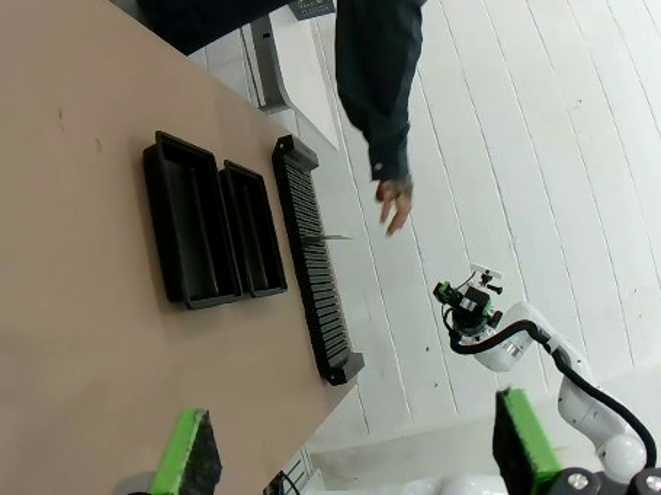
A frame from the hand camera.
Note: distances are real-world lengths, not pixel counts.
The straight-line distance between the spot at (433, 318) and the spot at (249, 198) is 143 centimeters.
In the depth comparison of the spot at (148, 106) and the spot at (605, 125), the closer one is the spot at (148, 106).
The camera is separated from the spot at (433, 318) by 205 centimeters.
The distance between the camera and the spot at (651, 169) comes out to 185 centimeters.
From the look of it, the spot at (249, 198) is 77 centimeters from the camera.
The camera is separated from the spot at (651, 232) by 183 centimeters.
The spot at (42, 433) has a depth from the camera of 31 centimeters.
